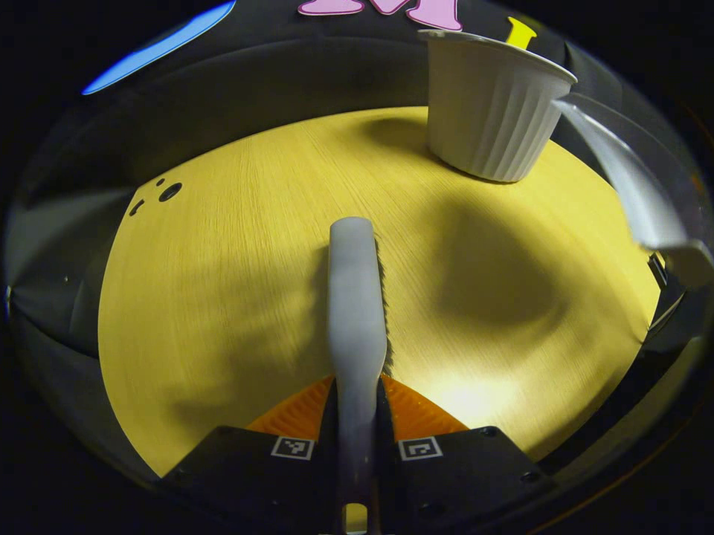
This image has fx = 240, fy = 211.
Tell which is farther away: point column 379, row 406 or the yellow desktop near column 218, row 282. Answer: The yellow desktop near column 218, row 282
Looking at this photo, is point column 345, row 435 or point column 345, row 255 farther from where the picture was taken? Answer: Point column 345, row 255
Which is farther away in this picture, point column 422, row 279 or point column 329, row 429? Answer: Point column 422, row 279
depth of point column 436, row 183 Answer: ~8.4 inches
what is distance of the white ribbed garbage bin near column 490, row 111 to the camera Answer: ~5.5 inches
